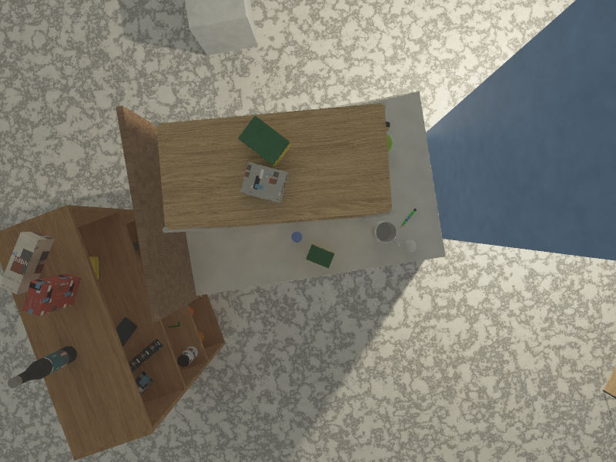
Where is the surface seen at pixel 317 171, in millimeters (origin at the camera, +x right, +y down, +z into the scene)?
(21, -130, 763)

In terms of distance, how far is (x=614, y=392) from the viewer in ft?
6.927

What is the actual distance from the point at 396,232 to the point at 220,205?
25.41 inches

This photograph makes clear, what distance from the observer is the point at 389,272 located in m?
2.161

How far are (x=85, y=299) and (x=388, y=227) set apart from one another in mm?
1123

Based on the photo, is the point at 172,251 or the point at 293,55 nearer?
the point at 172,251

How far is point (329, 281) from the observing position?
7.145 feet

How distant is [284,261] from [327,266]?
6.43 inches

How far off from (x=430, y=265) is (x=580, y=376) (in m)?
1.130

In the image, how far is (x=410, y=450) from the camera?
7.149 feet

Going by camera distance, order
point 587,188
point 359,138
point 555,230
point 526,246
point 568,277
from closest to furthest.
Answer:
point 359,138 → point 587,188 → point 555,230 → point 526,246 → point 568,277

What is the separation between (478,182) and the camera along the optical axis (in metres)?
1.472

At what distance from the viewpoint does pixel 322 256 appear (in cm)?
124.9

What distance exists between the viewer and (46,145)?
223.5 cm

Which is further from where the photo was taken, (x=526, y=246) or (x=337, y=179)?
(x=526, y=246)

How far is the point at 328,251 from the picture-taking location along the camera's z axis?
4.093ft

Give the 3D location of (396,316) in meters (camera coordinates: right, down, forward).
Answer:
(0.545, 0.531, 2.165)

